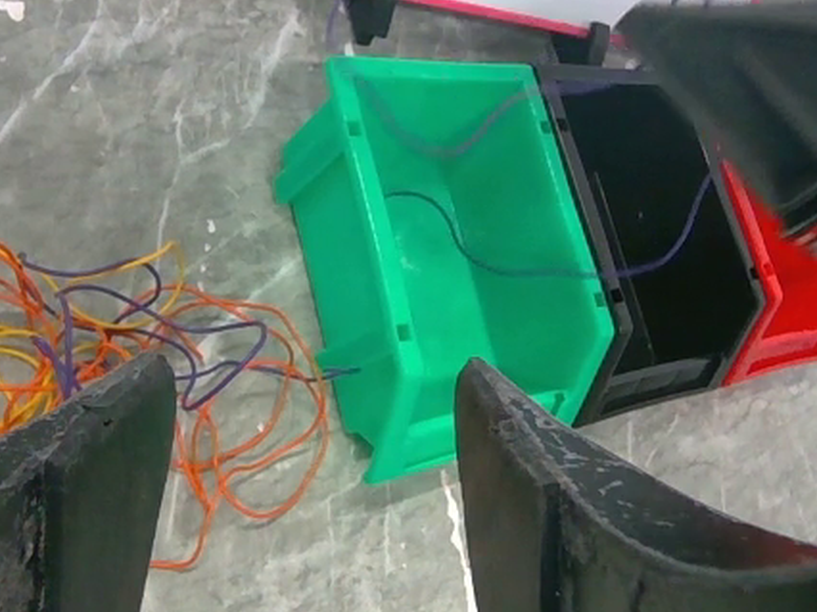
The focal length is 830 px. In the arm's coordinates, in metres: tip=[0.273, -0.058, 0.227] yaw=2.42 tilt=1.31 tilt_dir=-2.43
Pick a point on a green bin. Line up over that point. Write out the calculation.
Green bin: pixel (419, 131)
Spot straight below the gripper: (83, 496)
Error right in the picture ≈ 0.141 m
Error up in the picture ≈ 0.193 m
Picture right, in the arm's axes = (cos(yaw), sin(yaw)) = (cos(2.42), sin(2.42)) = (-0.751, 0.661)
Picture up, in the arm's axes = (-sin(yaw), cos(yaw)) = (-0.661, -0.751)
Move = error right · picture right + error up · picture up = 0.141 · (-0.751, 0.661) + 0.193 · (-0.661, -0.751) = (-0.233, -0.052) m
Target = tip + move = (0.273, -0.058) + (-0.233, -0.052) = (0.040, -0.110) m
Distance to move = √((-0.233)² + (-0.052)²) = 0.239 m
Lined up before the move (within 0.02 m)? 0.239 ≥ 0.02, so no
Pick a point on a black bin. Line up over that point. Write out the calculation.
Black bin: pixel (639, 160)
Spot straight below the gripper: (83, 496)
Error right in the picture ≈ 0.293 m
Error up in the picture ≈ 0.214 m
Picture right, in the arm's axes = (cos(yaw), sin(yaw)) = (cos(2.42), sin(2.42)) = (-0.751, 0.661)
Picture up, in the arm's axes = (-sin(yaw), cos(yaw)) = (-0.661, -0.751)
Move = error right · picture right + error up · picture up = 0.293 · (-0.751, 0.661) + 0.214 · (-0.661, -0.751) = (-0.361, 0.033) m
Target = tip + move = (0.273, -0.058) + (-0.361, 0.033) = (-0.088, -0.025) m
Distance to move = √((-0.361)² + 0.033²) = 0.363 m
Lined up before the move (within 0.02 m)? 0.363 ≥ 0.02, so no
